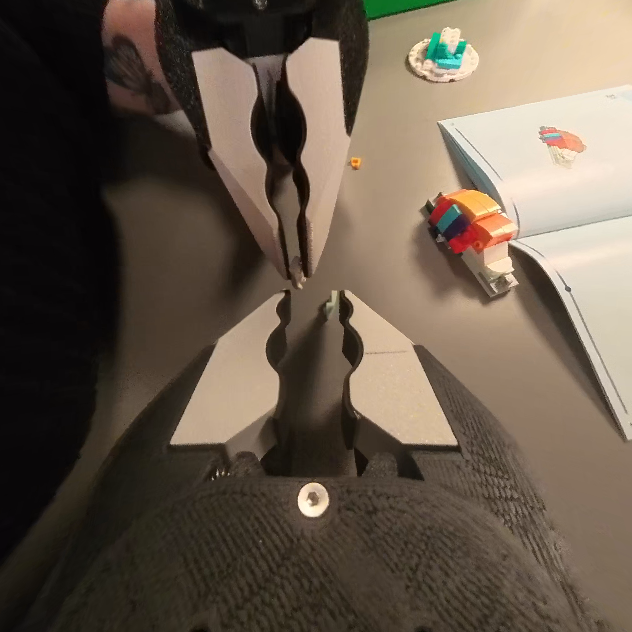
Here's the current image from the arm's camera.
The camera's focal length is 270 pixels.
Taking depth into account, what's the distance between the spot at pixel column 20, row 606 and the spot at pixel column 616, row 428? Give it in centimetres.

29.5

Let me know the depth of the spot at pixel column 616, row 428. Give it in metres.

0.134

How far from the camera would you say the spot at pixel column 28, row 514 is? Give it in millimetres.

114

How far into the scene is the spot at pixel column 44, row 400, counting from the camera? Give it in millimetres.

107

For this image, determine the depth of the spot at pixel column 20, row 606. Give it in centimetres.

11.9

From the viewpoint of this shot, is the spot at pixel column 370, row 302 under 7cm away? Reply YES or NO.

NO

